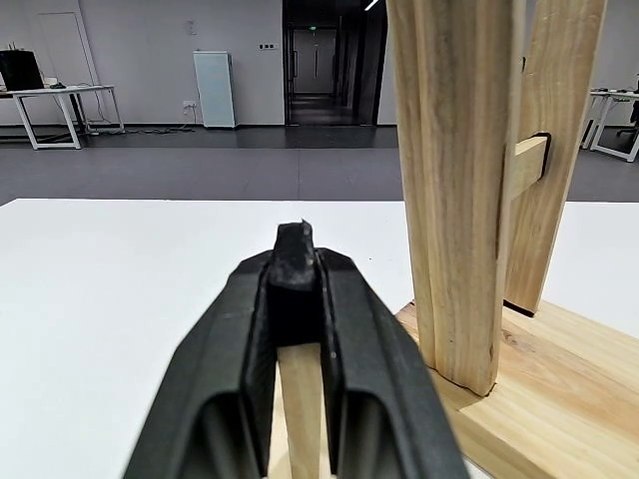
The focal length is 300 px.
Prompt: What's the straight distance from the thin crossbar located at <300, 400> over to pixel <444, 360>? Reply in plain English.
Response: My estimate is 6.9 centimetres.

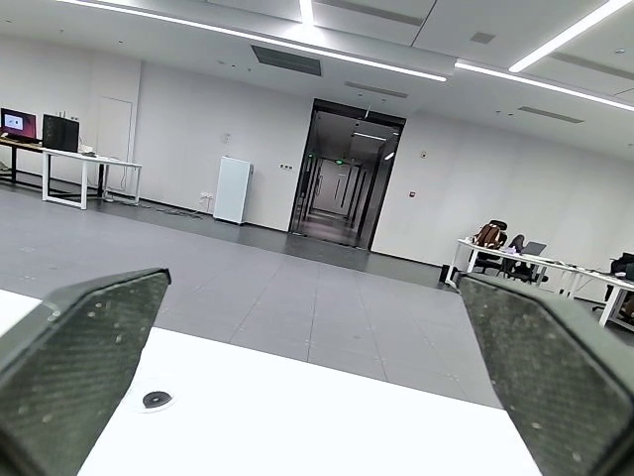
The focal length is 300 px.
Prompt: What's the straight distance from pixel <256, 401> over to pixel <359, 446>? Reply in plain English.
Response: My estimate is 13.3 centimetres.

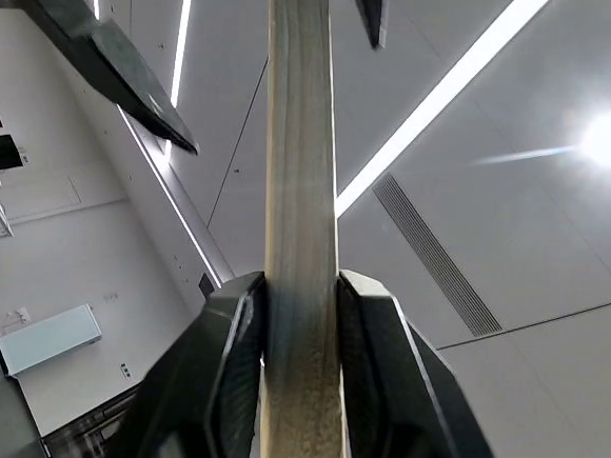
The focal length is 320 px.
Prompt: What's the straight distance from the loose leg located at <300, 143> over to pixel <328, 340>? Reply in plain English.
Response: My estimate is 6.4 centimetres.

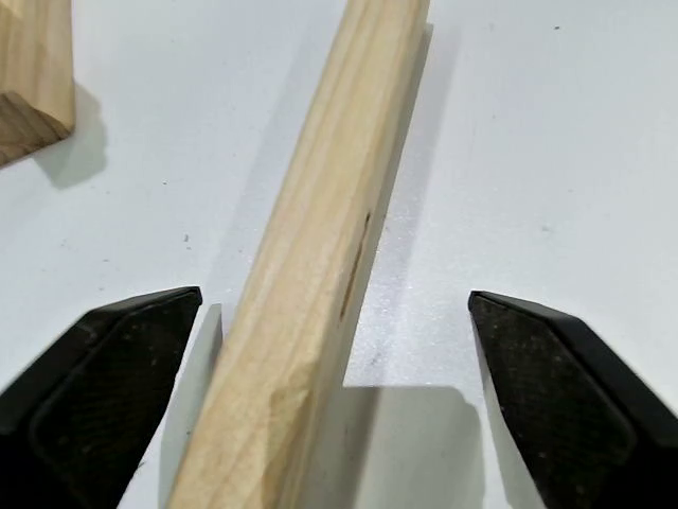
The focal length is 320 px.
Prompt: What's the straight distance from pixel <230, 479> over to the leg located at <317, 232>? Reply in plain English.
Response: My estimate is 6.1 centimetres.

